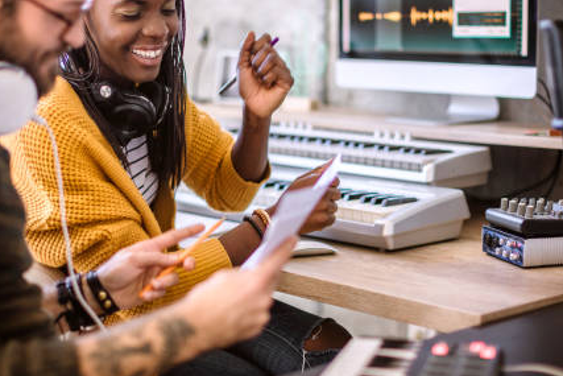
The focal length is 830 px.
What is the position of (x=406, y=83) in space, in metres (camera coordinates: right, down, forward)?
(0.32, -0.27, 2.14)

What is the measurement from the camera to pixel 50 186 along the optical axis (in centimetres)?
136

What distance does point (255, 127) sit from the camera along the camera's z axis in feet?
5.92

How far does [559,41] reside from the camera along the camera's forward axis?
1.05m

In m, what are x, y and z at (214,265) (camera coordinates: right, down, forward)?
(-0.12, 0.14, 1.49)

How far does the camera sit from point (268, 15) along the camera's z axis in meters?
2.75

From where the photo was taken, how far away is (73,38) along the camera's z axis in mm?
954

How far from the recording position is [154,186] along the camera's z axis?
1.72 meters

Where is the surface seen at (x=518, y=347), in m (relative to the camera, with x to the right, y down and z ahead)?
(0.30, 0.20, 1.08)

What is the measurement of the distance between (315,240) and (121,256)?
1.77ft

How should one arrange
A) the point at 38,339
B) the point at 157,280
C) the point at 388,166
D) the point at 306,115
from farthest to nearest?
the point at 306,115, the point at 388,166, the point at 157,280, the point at 38,339

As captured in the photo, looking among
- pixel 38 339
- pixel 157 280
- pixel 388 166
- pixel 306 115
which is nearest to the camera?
pixel 38 339

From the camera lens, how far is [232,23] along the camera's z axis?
2867mm

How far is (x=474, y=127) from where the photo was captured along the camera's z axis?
2.02 metres

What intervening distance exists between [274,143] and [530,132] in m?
0.62

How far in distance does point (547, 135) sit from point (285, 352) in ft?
2.50

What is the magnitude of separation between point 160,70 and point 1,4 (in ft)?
2.83

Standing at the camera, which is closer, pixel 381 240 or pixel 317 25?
pixel 381 240

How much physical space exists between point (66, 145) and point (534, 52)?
106 cm

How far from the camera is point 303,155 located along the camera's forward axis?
206 cm

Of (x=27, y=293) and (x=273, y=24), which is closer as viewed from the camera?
(x=27, y=293)

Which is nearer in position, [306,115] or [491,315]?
[491,315]

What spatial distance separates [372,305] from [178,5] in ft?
2.60
